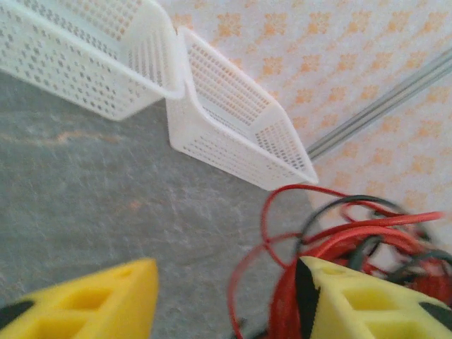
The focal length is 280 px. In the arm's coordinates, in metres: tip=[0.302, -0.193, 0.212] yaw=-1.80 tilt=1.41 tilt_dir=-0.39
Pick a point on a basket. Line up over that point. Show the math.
Basket: at (102, 54)
Going straight down, the gripper lands: below the picture
Offset right in the picture ≈ -0.089 m
Offset up in the picture ≈ 0.234 m
Picture right, in the arm's axes = (cos(yaw), sin(yaw)) = (cos(-1.80), sin(-1.80)) = (-0.227, -0.974)
Picture up, in the arm's axes = (-sin(yaw), cos(yaw)) = (0.974, -0.227)
Move = offset right × picture right + offset up × picture up = -0.089 × (-0.227, -0.974) + 0.234 × (0.974, -0.227) = (0.248, 0.034) m
Goal = tip + move = (0.302, -0.193) + (0.248, 0.034) = (0.550, -0.159) m
Distance to move = √(0.248² + 0.034²) = 0.250 m
Lined up to begin with (within 0.02 m)? 0.250 ≥ 0.02, so no
